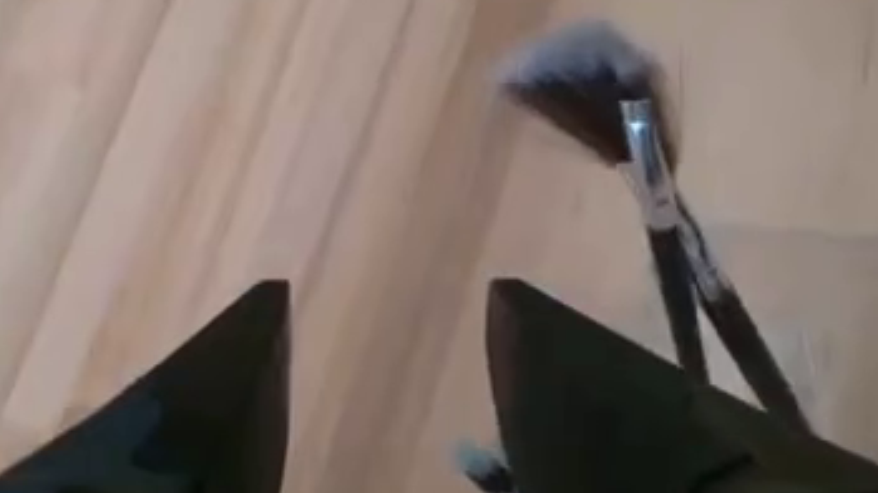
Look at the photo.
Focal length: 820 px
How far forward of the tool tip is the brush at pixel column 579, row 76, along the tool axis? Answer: Approximately 172 millimetres.
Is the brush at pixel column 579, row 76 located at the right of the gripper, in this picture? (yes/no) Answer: Yes
